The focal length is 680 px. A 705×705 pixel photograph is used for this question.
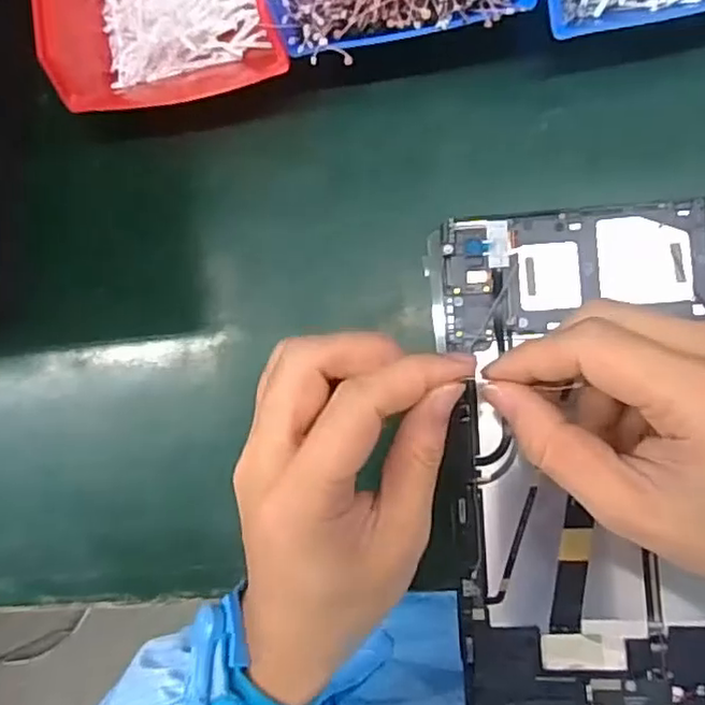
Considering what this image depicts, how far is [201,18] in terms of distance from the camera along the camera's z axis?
1.195ft

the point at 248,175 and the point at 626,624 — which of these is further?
the point at 248,175

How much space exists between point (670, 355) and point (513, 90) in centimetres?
20.0

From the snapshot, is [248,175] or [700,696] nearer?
[700,696]

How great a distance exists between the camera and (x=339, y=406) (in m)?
0.228

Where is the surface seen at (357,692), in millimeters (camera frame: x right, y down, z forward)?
(5, 235, 478)

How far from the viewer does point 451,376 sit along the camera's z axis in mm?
239

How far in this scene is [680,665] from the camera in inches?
11.87

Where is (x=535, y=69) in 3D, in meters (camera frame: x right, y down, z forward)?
(0.096, -0.148, 0.340)

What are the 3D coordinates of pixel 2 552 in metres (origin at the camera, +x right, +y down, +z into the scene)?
(-0.194, 0.111, 0.398)

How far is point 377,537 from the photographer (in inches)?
9.69

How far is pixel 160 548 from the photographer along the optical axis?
37.9 cm

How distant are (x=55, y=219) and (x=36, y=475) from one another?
14.3cm

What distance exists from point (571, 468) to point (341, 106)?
0.756ft

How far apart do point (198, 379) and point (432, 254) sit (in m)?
0.143

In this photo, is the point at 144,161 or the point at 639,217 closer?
the point at 639,217

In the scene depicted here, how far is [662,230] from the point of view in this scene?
12.11 inches

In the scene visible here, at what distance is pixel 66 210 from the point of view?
0.380m

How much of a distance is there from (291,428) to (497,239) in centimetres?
15.1

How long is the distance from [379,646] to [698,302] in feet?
1.060

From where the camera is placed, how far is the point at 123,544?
1.253ft
